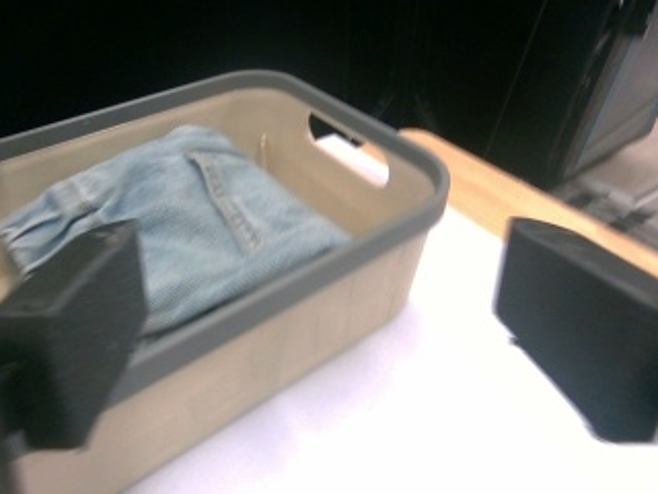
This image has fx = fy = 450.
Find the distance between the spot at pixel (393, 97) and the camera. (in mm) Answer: Approx. 1393 millimetres
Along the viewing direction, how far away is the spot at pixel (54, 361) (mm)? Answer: Approx. 63 millimetres
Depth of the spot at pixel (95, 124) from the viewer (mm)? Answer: Approx. 267 millimetres
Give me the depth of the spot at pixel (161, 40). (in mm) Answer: Approx. 893 millimetres
